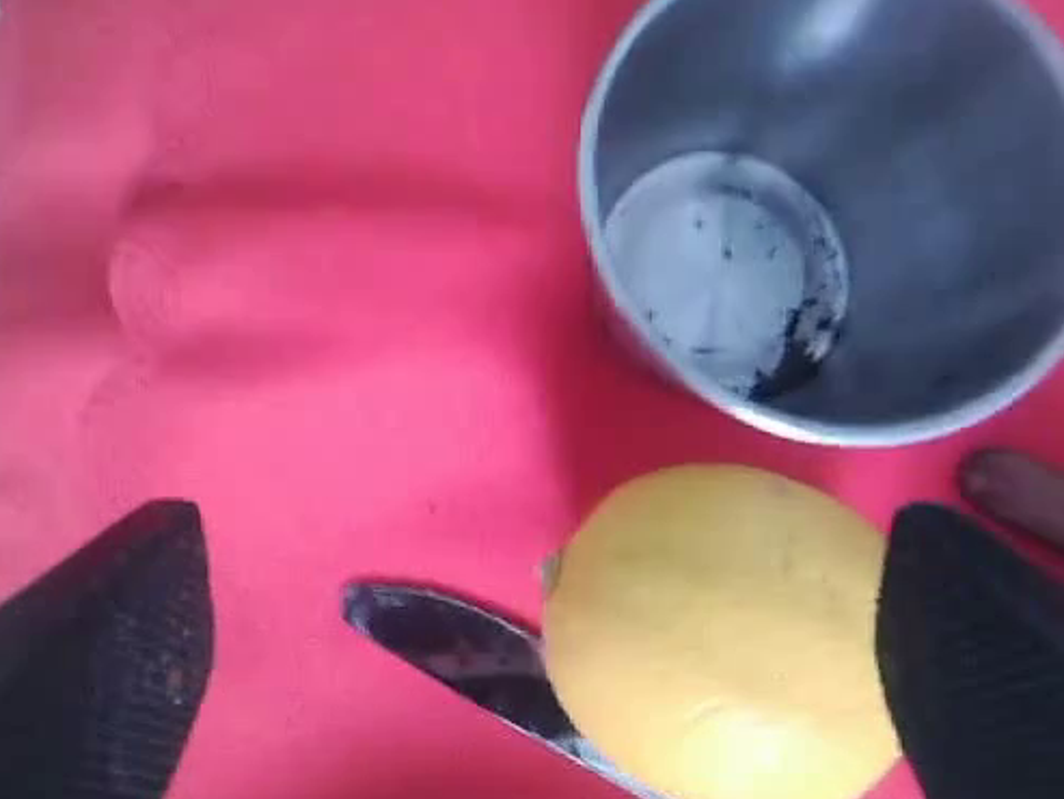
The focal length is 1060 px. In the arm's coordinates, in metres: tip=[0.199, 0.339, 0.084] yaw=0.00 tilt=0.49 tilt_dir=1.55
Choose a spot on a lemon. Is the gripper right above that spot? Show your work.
Lemon: pixel (719, 638)
Going straight down, the gripper lands at: (533, 513)
Offset right in the picture ≈ 0.028 m
Offset up in the picture ≈ -0.014 m
Picture right, in the arm's axes = (cos(yaw), sin(yaw)) = (cos(0.00), sin(0.00)) = (1.000, 0.000)
Picture up, in the arm's axes = (-sin(yaw), cos(yaw)) = (0.000, 1.000)
Move = offset right · picture right + offset up · picture up = 0.028 · (1.000, 0.000) + (-0.014) · (0.000, 1.000) = (0.028, -0.014) m
Target = tip + move = (0.199, 0.339) + (0.028, -0.014) = (0.227, 0.325) m
Distance to move = √(0.028² + (-0.014)²) = 0.031 m
Lined up (within 0.02 m)? 0.031 ≥ 0.02, so no
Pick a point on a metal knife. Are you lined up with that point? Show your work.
Metal knife: pixel (449, 638)
Going straight down, the gripper lands at: (533, 513)
Offset right in the picture ≈ -0.016 m
Offset up in the picture ≈ -0.024 m
Picture right, in the arm's axes = (cos(yaw), sin(yaw)) = (cos(0.00), sin(0.00)) = (1.000, 0.000)
Picture up, in the arm's axes = (-sin(yaw), cos(yaw)) = (0.000, 1.000)
Move = offset right · picture right + offset up · picture up = -0.016 · (1.000, 0.000) + (-0.024) · (0.000, 1.000) = (-0.016, -0.024) m
Target = tip + move = (0.199, 0.339) + (-0.016, -0.024) = (0.183, 0.315) m
Distance to move = √((-0.016)² + (-0.024)²) = 0.029 m
Lined up (within 0.02 m)? 0.029 ≥ 0.02, so no
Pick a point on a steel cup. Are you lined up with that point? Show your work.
Steel cup: pixel (849, 173)
Going straight down, the gripper lands at: (533, 513)
Offset right in the picture ≈ 0.063 m
Offset up in the picture ≈ 0.069 m
Picture right, in the arm's axes = (cos(yaw), sin(yaw)) = (cos(0.00), sin(0.00)) = (1.000, 0.000)
Picture up, in the arm's axes = (-sin(yaw), cos(yaw)) = (0.000, 1.000)
Move = offset right · picture right + offset up · picture up = 0.063 · (1.000, 0.000) + 0.069 · (0.000, 1.000) = (0.063, 0.069) m
Target = tip + move = (0.199, 0.339) + (0.063, 0.069) = (0.262, 0.408) m
Distance to move = √(0.063² + 0.069²) = 0.093 m
Lined up (within 0.02 m)? 0.093 ≥ 0.02, so no
